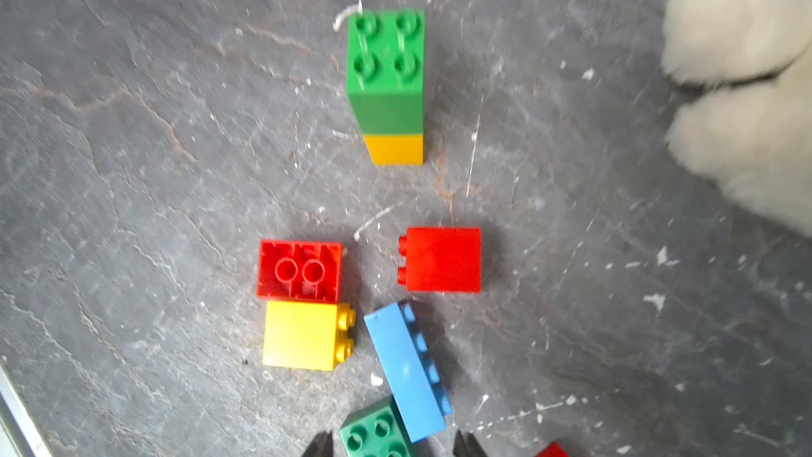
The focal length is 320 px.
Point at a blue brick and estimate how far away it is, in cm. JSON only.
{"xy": [410, 369], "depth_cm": 16.4}
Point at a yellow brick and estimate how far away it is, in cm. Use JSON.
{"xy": [307, 341], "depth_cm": 17.0}
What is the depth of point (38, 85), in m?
0.234
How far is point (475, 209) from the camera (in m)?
0.199
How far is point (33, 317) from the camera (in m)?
0.219
